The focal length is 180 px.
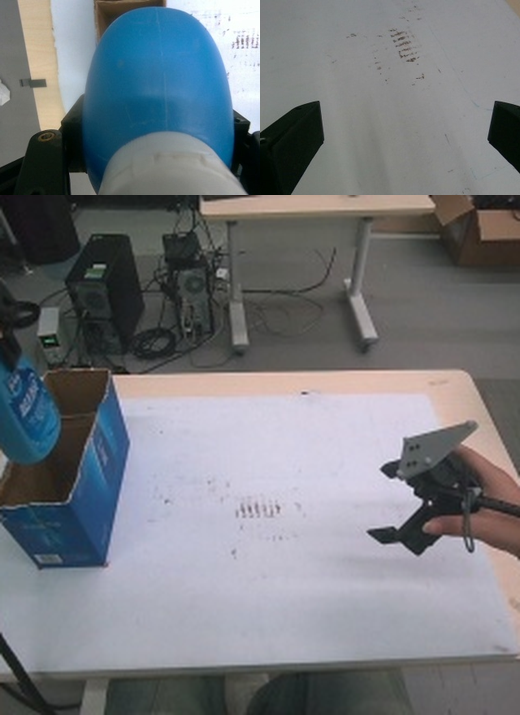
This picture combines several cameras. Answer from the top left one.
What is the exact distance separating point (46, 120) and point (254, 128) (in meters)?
0.565

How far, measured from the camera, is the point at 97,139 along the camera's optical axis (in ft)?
0.233

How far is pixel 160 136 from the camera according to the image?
63 millimetres

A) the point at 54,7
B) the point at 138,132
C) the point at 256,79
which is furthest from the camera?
the point at 256,79

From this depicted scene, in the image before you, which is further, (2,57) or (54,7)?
(2,57)

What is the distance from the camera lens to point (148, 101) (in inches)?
2.63

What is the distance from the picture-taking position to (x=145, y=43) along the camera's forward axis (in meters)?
0.073

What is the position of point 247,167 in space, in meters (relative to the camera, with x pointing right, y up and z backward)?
(0.050, -0.030, -0.075)

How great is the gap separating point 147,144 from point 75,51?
16.29 inches

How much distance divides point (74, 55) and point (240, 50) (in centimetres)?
39.7

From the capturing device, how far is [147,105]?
0.219 feet

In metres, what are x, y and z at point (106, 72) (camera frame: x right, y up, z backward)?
(-0.010, 0.010, -0.074)

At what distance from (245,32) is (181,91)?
0.441 m

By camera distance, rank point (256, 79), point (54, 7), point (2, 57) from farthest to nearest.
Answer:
point (2, 57), point (256, 79), point (54, 7)

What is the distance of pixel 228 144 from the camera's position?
0.075 meters

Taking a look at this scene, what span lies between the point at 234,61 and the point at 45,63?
1.522ft

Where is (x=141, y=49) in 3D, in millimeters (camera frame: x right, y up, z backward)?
(5, 20, -72)

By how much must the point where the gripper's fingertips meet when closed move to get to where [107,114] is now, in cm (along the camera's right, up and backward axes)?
(-1.8, 0.1, 4.4)

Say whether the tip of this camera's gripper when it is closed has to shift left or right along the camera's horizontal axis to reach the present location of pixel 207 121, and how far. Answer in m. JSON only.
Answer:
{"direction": "right", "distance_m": 0.022}

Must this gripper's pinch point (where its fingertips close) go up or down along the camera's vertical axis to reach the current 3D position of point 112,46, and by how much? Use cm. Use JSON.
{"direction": "up", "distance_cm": 3.0}

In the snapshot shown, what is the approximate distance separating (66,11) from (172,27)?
1.325ft

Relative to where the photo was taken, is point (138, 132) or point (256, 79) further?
point (256, 79)

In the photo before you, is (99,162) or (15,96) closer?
(99,162)

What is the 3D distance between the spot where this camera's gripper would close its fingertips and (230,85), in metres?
0.405

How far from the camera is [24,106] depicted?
1.173 metres

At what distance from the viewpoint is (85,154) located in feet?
0.254

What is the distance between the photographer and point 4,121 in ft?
3.946
